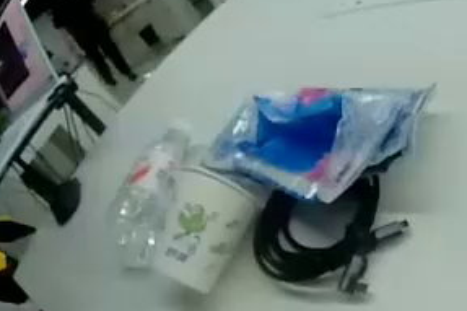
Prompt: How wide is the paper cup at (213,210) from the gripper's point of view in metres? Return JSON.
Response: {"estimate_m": 0.056}

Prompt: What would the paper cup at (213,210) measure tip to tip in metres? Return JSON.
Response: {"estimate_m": 0.081}

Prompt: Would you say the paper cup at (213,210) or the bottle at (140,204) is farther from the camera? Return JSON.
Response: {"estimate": "bottle"}

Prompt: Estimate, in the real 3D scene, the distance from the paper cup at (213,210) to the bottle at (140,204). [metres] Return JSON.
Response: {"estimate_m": 0.120}

